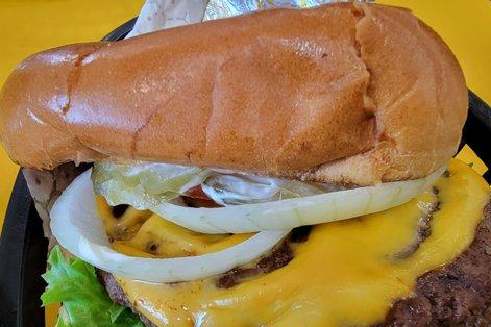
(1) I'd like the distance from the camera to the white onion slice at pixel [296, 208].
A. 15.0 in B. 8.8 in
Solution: B
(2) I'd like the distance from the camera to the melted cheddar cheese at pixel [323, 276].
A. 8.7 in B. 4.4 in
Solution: A
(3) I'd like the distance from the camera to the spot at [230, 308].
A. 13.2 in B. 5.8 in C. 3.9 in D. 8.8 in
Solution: D
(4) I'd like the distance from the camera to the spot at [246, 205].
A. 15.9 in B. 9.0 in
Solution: B
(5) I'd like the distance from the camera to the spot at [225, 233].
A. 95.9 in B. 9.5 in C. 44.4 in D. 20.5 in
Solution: B
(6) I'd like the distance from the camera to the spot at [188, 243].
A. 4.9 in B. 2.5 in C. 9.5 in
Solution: C
